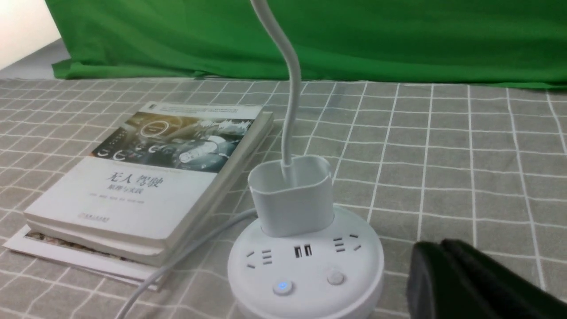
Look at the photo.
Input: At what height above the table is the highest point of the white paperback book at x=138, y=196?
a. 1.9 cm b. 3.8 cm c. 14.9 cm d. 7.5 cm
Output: b
